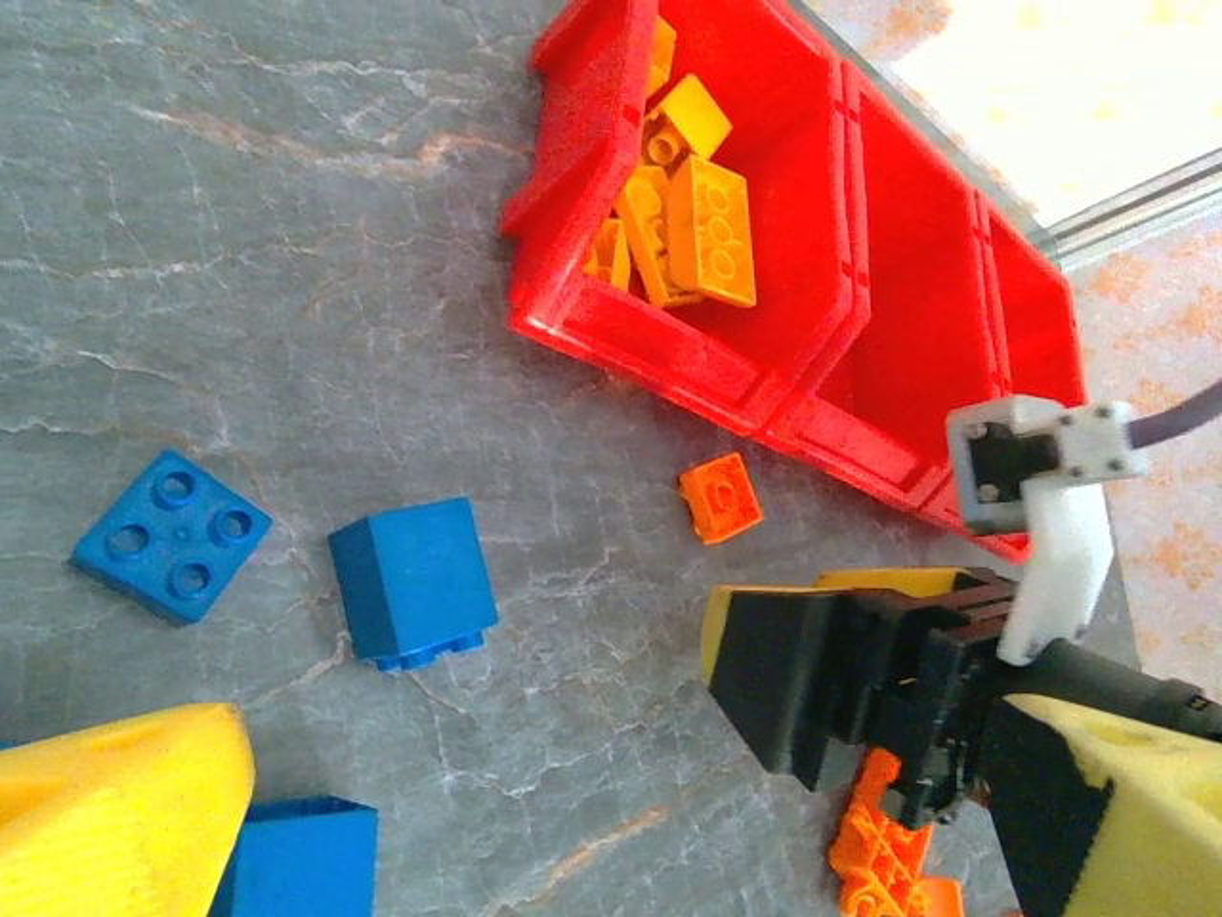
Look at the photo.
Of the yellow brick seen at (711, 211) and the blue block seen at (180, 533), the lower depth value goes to the blue block.
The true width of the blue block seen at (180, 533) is 3.1 cm.
